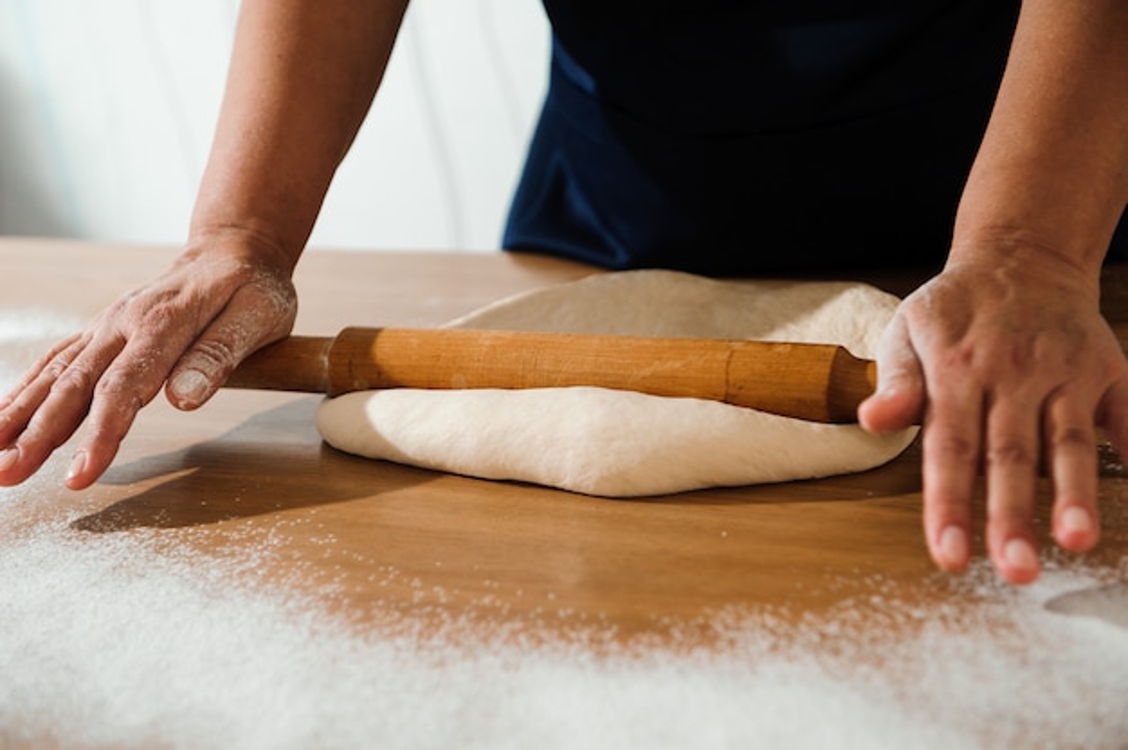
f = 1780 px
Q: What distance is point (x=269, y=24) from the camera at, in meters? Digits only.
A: 1.055
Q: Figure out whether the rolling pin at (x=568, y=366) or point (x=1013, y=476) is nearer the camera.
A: point (x=1013, y=476)
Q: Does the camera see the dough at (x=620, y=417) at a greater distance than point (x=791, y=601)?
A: Yep
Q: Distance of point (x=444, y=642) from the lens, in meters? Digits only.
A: 0.713
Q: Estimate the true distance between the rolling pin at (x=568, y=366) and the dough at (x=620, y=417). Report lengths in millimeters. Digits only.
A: 56
